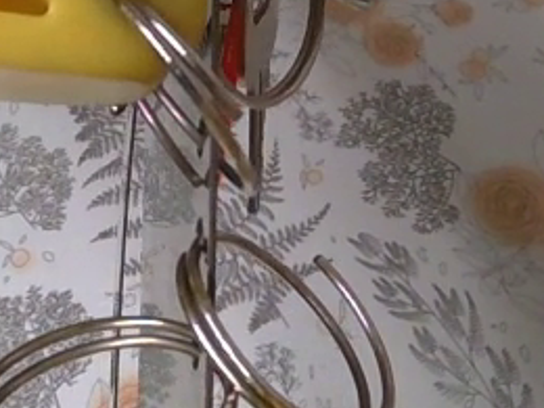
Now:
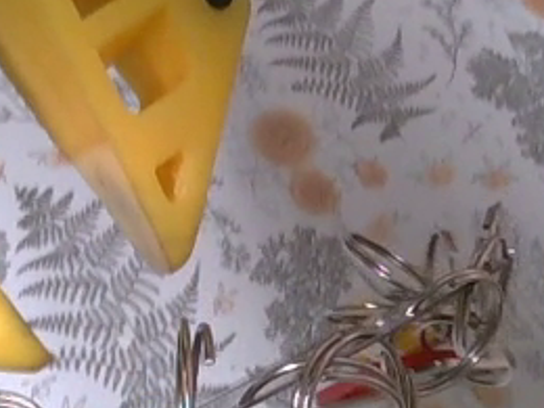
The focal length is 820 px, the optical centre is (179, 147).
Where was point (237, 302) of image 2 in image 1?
[326, 171]
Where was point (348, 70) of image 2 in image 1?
out of view
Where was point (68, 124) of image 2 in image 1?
moved
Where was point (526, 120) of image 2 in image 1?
out of view
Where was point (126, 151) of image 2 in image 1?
moved
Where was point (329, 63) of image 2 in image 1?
out of view
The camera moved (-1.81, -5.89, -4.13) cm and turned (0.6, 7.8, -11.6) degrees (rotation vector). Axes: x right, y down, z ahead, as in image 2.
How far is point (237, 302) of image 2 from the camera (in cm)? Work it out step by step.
In image 1: (326, 171)
Lens distortion: small
Corrected for the turn = (326, 171) rotated by (-0.6, -7.8, 11.6) degrees = (205, 197)
Parallax in y = 197 - 302 = -105 px
Pixels from centre = 197 - 147 = 50 px
Depth = (focal length * move down - pixels from centre * move ahead) / parallax = (820 * (-5.89) - 50 * (-4.13)) / (-105) = (-4829.8 - (-206.5)) / (-105) = -4623.3 / (-105) = 44.0 cm
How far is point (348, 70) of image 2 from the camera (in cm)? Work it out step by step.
In image 1: out of view, so can't triangulate
Estimated depth ~ 53.4 cm
